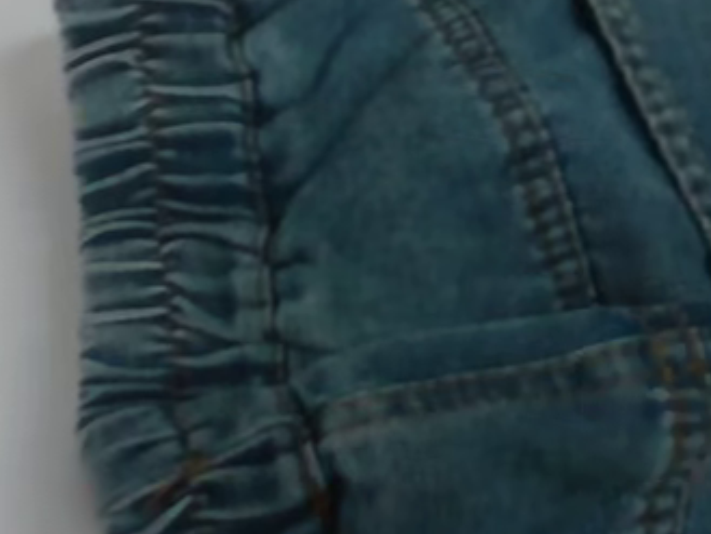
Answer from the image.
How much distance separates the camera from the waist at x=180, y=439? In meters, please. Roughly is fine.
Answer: About 0.26 m
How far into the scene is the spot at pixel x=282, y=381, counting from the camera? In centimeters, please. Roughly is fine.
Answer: About 27 cm
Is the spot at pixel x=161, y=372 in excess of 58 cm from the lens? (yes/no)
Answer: No
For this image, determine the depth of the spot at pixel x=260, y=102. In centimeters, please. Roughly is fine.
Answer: About 30 cm
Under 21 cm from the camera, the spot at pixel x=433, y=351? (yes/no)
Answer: No
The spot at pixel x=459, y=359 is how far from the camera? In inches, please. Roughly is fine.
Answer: About 11 in
